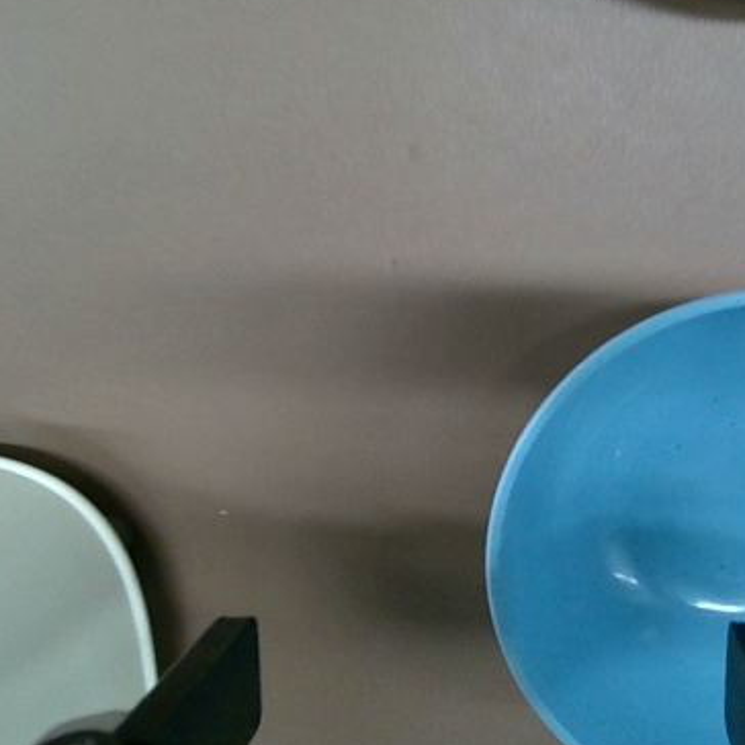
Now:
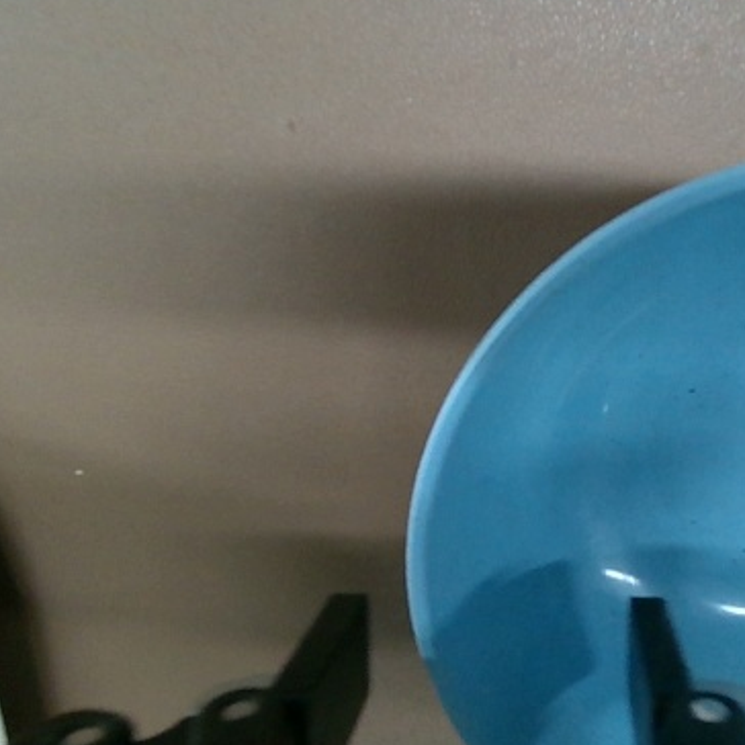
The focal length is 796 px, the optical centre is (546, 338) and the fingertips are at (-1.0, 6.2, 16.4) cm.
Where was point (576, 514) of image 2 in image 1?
[596, 533]
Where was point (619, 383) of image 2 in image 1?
[627, 439]
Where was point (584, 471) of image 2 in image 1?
[602, 502]
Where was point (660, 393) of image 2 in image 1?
[656, 447]
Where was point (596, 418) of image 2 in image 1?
[611, 464]
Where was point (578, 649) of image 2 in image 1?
[601, 630]
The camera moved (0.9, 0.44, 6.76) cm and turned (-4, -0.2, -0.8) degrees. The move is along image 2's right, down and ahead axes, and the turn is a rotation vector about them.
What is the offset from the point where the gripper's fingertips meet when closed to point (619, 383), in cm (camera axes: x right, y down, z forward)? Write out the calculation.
Match in image 1: (627, 439)
Lens distortion: small
With the camera's turn undone = (627, 439) rotated by (4, 0.2, 0.8) degrees = (628, 384)
Disparity in x = 628 − 619 = 9 px, too small to triangulate
Depth ≈ 16.1 cm
Right of the camera = (x − centre x) × depth ÷ focal length = (619 − 546) × 16.1 ÷ 796 = 1.5 cm
Down from the camera = (y − centre y) × depth ÷ focal length = (383 − 338) × 16.1 ÷ 796 = 0.9 cm
From the fingertips = (right, down, depth) − fingertips = (1.5, 0.9, 16.1) − (-1.0, 6.2, 16.4) = (2.5, -5.3, -0.3) cm
Is that point where the fingertips would close? no
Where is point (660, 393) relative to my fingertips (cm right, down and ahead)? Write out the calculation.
Match in image 1: (656, 447)
Lens distortion: small
With the camera's turn undone = (656, 447) rotated by (4, 0.2, 0.8) degrees = (657, 392)
Disparity in x = 657 − 660 = -3 px, too small to triangulate
Depth ≈ 16.1 cm
Right of the camera = (x − centre x) × depth ÷ focal length = (660 − 546) × 16.1 ÷ 796 = 2.3 cm
Down from the camera = (y − centre y) × depth ÷ focal length = (393 − 338) × 16.1 ÷ 796 = 1.1 cm
From the fingertips = (right, down, depth) − fingertips = (2.3, 1.1, 16.1) − (-1.0, 6.2, 16.4) = (3.3, -5.1, -0.3) cm
Is that point where the fingertips would close? no
